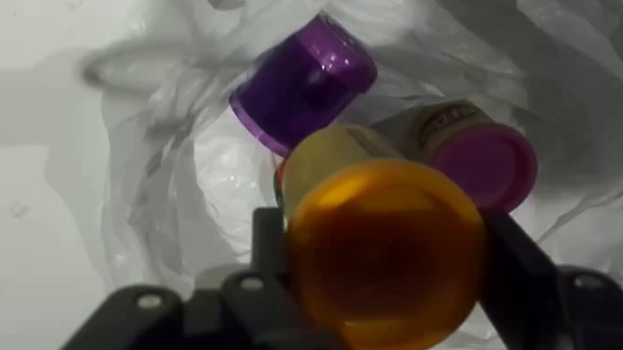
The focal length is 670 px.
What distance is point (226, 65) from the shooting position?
0.26 m

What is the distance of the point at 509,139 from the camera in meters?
0.31

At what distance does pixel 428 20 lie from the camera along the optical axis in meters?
0.32

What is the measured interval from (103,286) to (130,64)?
0.14 metres

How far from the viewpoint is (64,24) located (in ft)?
1.02

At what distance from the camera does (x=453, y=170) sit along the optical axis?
31.6 centimetres

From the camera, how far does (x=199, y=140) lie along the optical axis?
346mm

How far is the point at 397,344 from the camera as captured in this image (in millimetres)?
158

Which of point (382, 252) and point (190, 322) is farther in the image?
point (382, 252)

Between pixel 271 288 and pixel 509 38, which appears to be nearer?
pixel 271 288

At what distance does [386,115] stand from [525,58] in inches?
2.84

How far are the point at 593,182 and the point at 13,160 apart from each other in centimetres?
31.3

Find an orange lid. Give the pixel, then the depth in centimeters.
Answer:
(385,262), 15.6 centimeters

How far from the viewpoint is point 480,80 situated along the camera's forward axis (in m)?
0.34

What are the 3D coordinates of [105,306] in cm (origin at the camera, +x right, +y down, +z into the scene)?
(-3.6, 2.3, 11.4)

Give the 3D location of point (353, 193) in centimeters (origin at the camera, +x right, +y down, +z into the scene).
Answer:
(0.9, 0.4, 14.7)

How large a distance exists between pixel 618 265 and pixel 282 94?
0.21m

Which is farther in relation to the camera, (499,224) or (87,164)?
(87,164)
